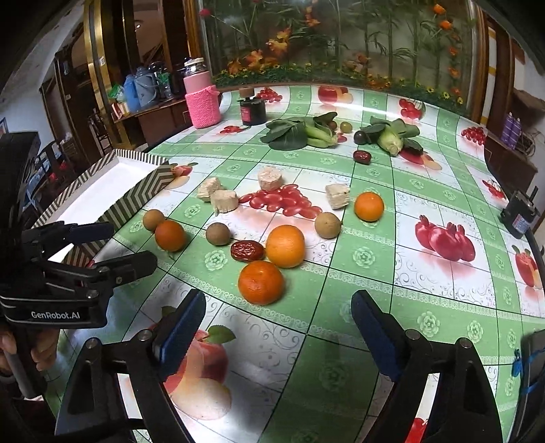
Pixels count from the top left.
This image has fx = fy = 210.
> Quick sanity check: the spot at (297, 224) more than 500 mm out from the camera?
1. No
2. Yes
1.
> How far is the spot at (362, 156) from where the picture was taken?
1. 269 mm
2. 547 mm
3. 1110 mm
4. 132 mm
1.
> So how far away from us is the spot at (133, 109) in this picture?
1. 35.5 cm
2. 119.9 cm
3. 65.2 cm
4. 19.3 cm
2.
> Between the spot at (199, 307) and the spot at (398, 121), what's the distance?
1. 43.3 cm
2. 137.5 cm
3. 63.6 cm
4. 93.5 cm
1.
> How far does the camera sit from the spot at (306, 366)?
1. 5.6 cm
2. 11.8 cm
2.
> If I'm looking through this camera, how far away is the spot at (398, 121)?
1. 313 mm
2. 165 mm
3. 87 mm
1.
